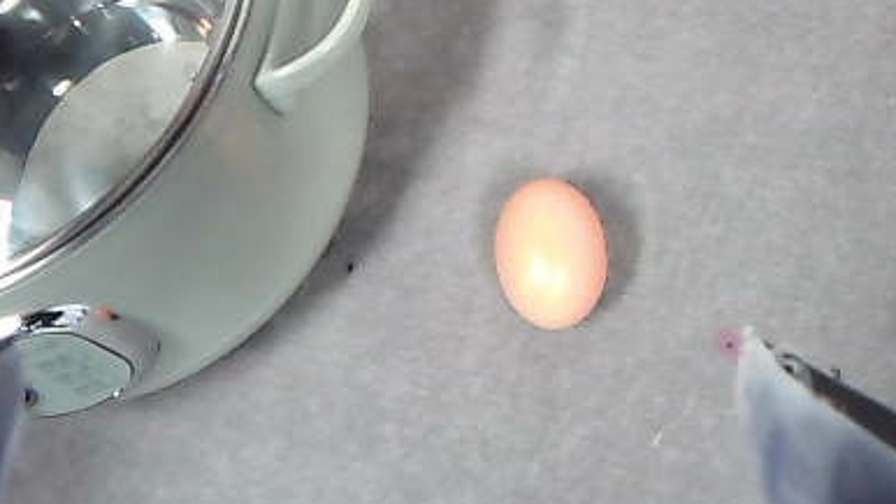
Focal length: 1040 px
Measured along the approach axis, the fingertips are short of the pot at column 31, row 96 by 36 cm.
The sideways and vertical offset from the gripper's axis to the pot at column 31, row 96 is 18 cm left and 8 cm down.
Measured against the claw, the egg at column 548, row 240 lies right.
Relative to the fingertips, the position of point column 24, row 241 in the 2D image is higher.
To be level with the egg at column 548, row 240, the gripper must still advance 24 cm.
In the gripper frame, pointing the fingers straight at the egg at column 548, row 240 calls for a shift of 5 cm right and 10 cm down.
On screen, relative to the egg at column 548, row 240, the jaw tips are lower.
